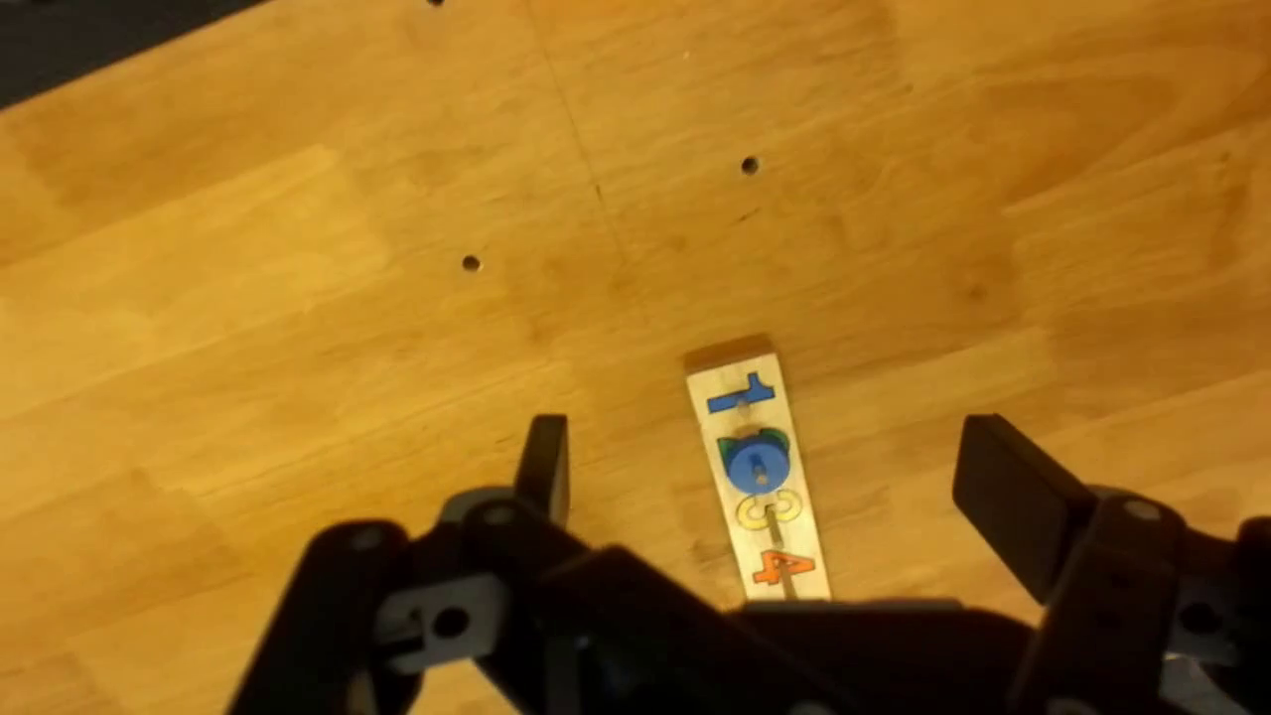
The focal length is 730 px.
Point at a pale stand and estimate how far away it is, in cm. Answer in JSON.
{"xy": [722, 425], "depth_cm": 43.3}
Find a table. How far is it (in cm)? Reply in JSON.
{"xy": [298, 398], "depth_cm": 43.1}
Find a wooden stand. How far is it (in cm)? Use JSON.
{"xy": [751, 541], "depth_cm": 46.7}
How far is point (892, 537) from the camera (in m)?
0.475
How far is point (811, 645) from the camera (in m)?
0.088
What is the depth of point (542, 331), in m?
0.416
